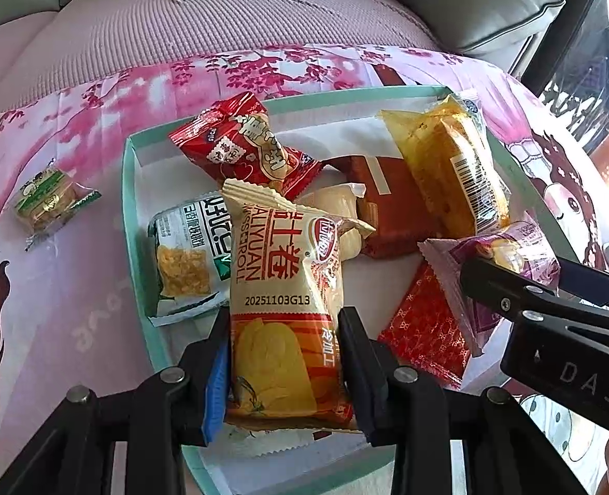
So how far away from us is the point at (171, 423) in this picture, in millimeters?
It's roughly 61 mm from the lens.

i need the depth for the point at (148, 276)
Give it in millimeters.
Somewhere near 157 mm.

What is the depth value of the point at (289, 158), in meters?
0.186 m or so.

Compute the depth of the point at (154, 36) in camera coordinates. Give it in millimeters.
301 mm or so.

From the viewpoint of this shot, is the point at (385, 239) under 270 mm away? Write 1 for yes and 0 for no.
1

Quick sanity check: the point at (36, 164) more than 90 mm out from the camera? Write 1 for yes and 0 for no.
1

